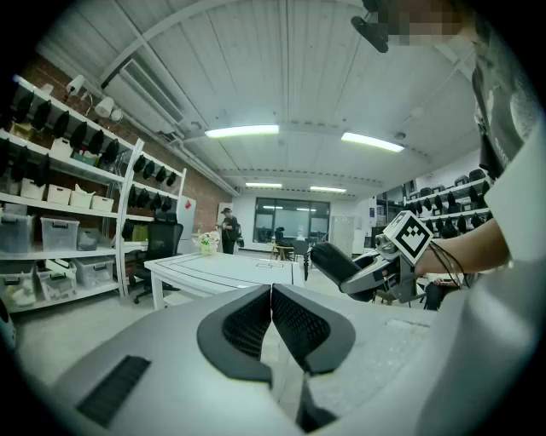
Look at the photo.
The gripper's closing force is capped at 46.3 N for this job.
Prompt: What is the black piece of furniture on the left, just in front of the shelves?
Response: It is a black office chair.

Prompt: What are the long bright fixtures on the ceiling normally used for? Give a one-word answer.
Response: Lighting

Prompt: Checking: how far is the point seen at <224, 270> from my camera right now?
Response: About 2.1 ft.

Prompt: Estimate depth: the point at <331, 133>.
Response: About 6.1 ft.

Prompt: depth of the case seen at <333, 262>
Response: About 0.7 ft.

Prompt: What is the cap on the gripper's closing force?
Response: 46.3 N

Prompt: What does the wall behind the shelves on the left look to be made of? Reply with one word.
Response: Brick

